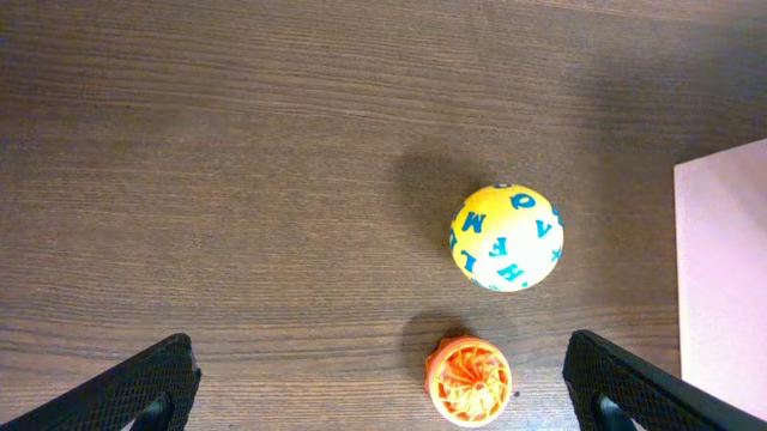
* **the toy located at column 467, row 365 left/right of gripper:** right
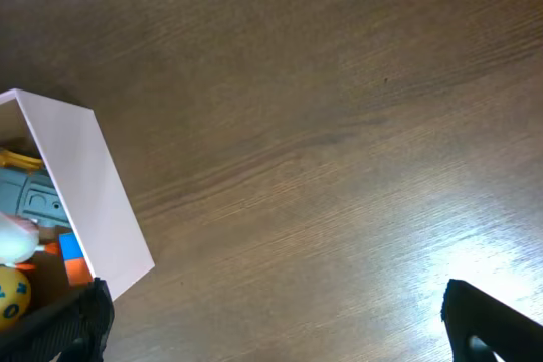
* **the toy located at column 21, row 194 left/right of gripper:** left
